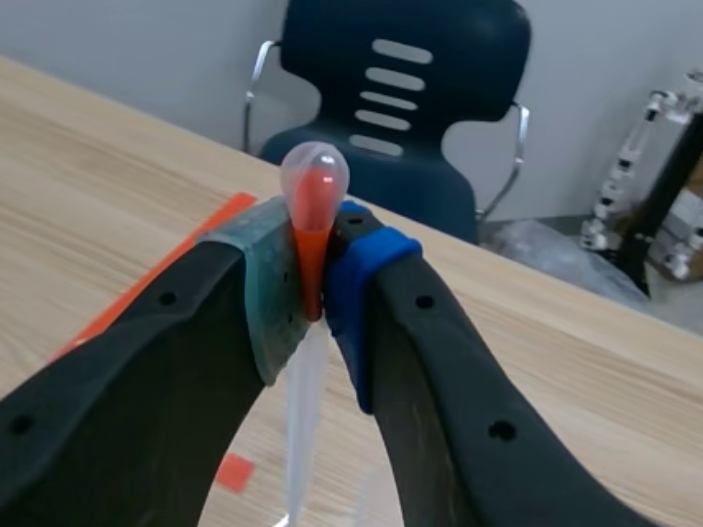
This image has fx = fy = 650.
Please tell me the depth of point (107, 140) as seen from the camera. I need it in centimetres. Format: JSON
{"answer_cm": 63.2}

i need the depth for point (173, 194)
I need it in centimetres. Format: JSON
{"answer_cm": 59.1}

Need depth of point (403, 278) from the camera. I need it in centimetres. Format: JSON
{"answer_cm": 9.5}

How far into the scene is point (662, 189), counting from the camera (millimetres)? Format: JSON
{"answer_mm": 1704}

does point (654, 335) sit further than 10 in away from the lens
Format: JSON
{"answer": true}

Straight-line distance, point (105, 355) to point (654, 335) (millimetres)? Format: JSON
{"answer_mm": 600}

